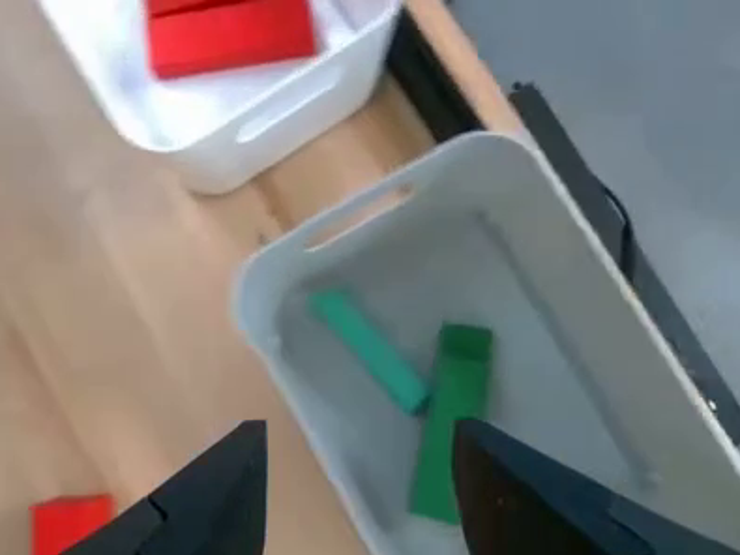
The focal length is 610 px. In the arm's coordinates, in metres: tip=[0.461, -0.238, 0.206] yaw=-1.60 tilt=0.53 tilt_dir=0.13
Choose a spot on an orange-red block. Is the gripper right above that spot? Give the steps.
Orange-red block: at (70, 516)
Going straight down, the gripper lands at: (367, 439)
Offset right in the image ≈ -0.142 m
Offset up in the image ≈ -0.038 m
Image right, in the arm's axes = (cos(yaw), sin(yaw)) = (cos(-1.60), sin(-1.60)) = (-0.029, -1.000)
Image up, in the arm's axes = (-sin(yaw), cos(yaw)) = (1.000, -0.029)
Move = offset right × image right + offset up × image up = -0.142 × (-0.029, -1.000) + (-0.038) × (1.000, -0.029) = (-0.034, 0.143) m
New position = tip + move = (0.461, -0.238) + (-0.034, 0.143) = (0.427, -0.095) m
Length of the move = √((-0.034)² + 0.143²) = 0.147 m
Lined up (within 0.02 m)? 0.147 ≥ 0.02, so no
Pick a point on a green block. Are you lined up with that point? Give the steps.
Green block: at (467, 340)
Going straight down, the gripper lands at: (367, 439)
Offset right in the image ≈ 0.051 m
Offset up in the image ≈ 0.048 m
Image right, in the arm's axes = (cos(yaw), sin(yaw)) = (cos(-1.60), sin(-1.60)) = (-0.029, -1.000)
Image up, in the arm's axes = (-sin(yaw), cos(yaw)) = (1.000, -0.029)
Move = offset right × image right + offset up × image up = 0.051 × (-0.029, -1.000) + 0.048 × (1.000, -0.029) = (0.047, -0.052) m
New position = tip + move = (0.461, -0.238) + (0.047, -0.052) = (0.508, -0.290) m
Length of the move = √(0.047² + (-0.052)²) = 0.070 m
Lined up (within 0.02 m)? 0.070 ≥ 0.02, so no
